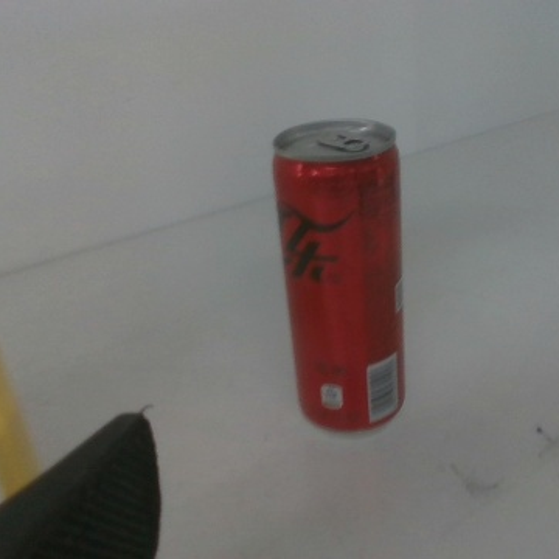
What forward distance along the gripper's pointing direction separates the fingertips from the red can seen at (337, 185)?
about 18.3cm
